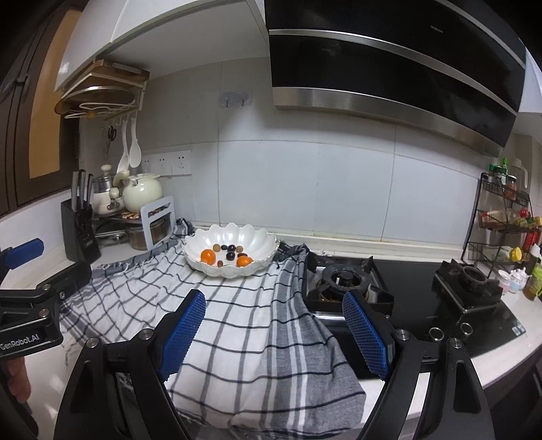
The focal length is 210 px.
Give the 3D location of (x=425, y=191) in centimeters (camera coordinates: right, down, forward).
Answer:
(54.3, -14.7, 59.4)

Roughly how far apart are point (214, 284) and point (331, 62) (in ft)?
2.136

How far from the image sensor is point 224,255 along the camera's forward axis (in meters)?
0.637

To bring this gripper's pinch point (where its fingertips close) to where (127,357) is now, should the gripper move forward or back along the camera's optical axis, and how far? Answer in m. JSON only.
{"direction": "back", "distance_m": 0.073}

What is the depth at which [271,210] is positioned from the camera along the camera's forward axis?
2.332 ft

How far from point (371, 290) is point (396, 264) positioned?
26.5cm

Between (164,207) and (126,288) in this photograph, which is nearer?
(126,288)

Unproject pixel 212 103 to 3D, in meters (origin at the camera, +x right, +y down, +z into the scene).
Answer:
(-0.211, -0.445, 0.596)

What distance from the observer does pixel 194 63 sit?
518 mm

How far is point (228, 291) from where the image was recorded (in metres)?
0.488

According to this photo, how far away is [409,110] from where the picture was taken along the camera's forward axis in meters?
0.419

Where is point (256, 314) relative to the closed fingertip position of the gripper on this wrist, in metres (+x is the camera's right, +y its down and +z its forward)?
(-0.039, 0.135, 0.286)

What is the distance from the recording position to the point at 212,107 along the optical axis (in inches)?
23.69

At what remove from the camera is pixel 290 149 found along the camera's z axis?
0.626 metres

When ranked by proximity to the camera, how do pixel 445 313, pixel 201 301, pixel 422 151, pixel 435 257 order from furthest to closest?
pixel 435 257
pixel 422 151
pixel 445 313
pixel 201 301

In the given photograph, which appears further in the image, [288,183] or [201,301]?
[288,183]

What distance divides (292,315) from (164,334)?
0.353 m

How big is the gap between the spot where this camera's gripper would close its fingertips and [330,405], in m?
0.235

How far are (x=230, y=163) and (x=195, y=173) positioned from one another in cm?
14.2

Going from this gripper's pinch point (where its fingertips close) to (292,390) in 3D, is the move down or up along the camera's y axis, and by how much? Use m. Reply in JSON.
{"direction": "down", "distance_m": 0.201}

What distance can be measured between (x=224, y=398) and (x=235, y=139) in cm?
69.0

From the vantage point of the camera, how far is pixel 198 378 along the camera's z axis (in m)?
0.257

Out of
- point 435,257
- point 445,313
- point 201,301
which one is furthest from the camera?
point 435,257

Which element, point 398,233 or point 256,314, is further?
point 398,233

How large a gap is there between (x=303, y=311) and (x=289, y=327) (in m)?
0.042

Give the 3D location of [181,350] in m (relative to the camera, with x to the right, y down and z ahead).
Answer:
(-0.043, 0.054, 0.078)

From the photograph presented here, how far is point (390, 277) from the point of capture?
1.788 ft
